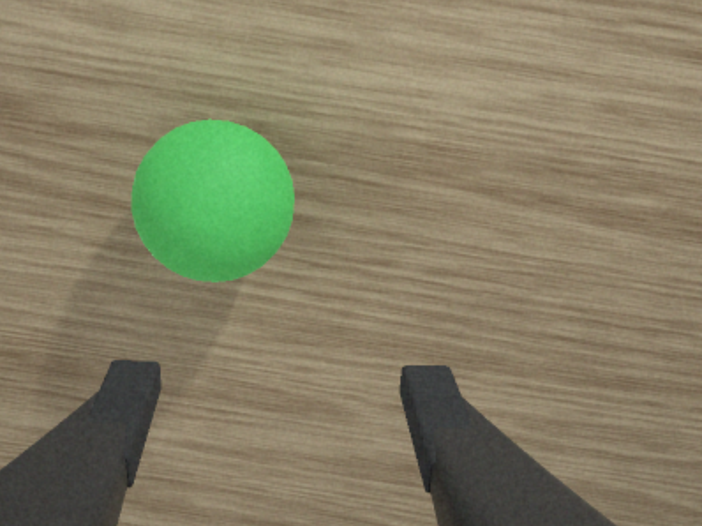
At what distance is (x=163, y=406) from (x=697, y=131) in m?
0.288

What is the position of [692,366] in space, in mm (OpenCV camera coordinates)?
(169, 51, 349)

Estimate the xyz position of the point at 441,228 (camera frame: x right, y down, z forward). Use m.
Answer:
(0.042, -0.016, 0.310)

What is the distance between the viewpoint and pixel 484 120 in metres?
0.290

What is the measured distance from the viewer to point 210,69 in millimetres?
273

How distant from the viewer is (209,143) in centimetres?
23.6

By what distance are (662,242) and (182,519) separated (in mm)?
294

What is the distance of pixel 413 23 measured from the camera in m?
0.271

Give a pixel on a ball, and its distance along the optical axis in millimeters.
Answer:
(212, 200), 230 millimeters

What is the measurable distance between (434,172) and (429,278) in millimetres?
53

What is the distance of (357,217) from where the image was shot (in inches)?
12.03

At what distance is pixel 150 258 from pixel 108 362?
6.5 centimetres

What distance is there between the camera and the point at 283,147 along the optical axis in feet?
0.949

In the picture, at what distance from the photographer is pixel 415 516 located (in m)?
0.382

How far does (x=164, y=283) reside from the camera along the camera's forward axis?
1.029 ft
